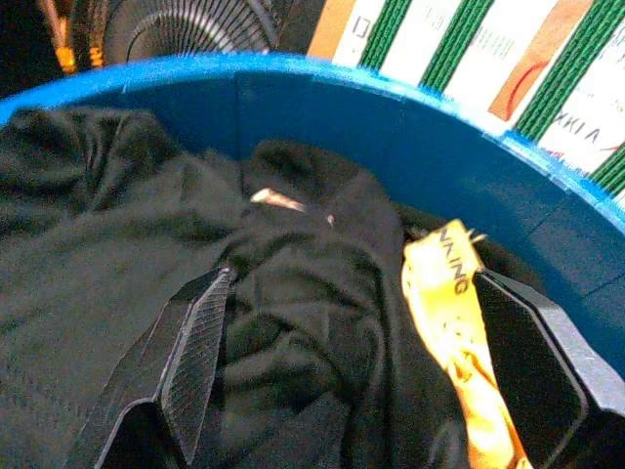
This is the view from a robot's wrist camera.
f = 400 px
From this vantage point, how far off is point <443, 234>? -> 19.4 centimeters
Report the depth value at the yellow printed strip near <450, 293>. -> 16.5 centimeters
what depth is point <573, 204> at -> 19.4 centimeters
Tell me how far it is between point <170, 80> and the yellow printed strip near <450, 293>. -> 14.8 centimeters
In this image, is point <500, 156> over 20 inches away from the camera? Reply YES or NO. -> NO
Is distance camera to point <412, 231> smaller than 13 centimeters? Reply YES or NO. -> NO
